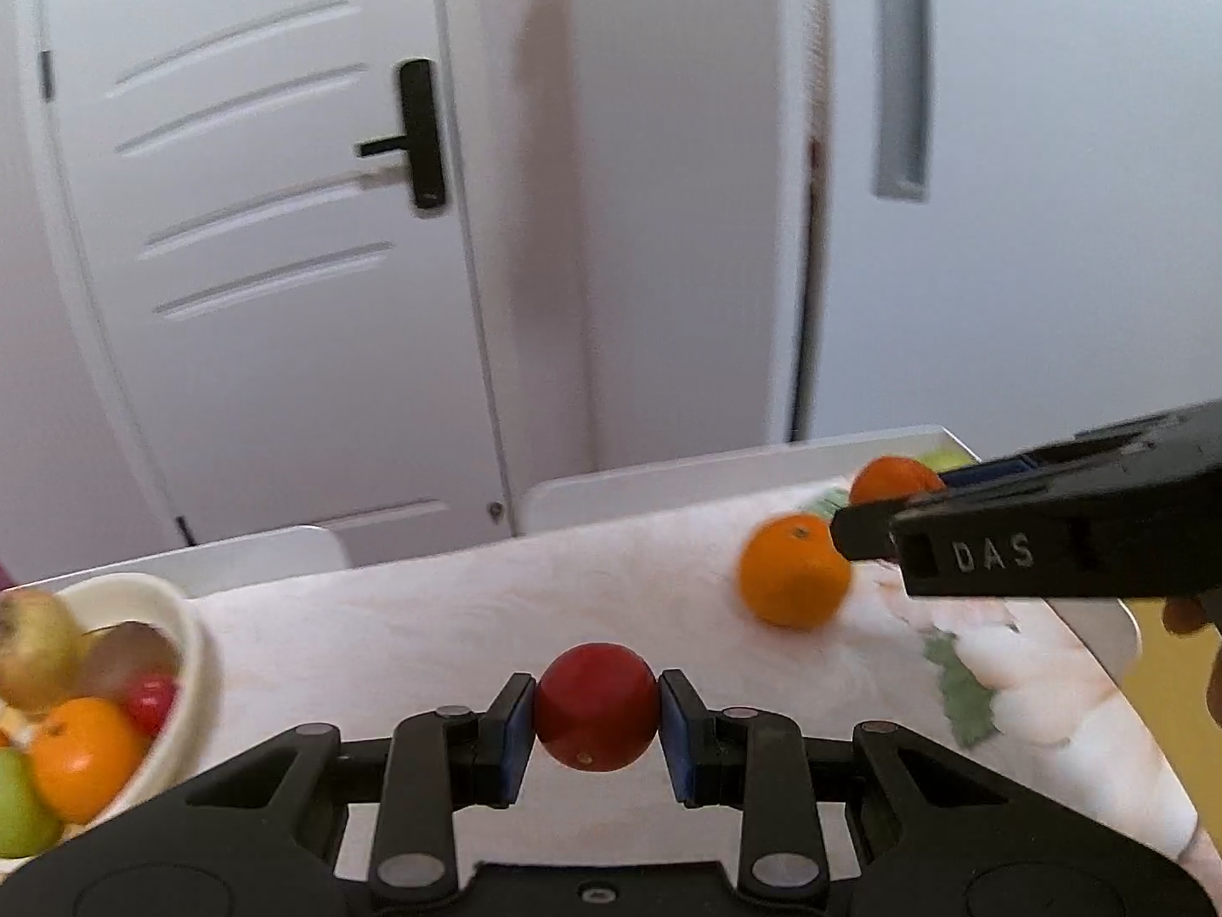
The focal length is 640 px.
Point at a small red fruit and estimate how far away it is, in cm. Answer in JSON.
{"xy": [596, 708], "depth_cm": 13.0}
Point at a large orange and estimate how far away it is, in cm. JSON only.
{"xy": [794, 574], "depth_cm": 27.8}
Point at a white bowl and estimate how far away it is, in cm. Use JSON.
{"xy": [104, 601], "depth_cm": 29.8}
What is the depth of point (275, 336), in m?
1.035
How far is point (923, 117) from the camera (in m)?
0.307
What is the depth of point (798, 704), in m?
0.263
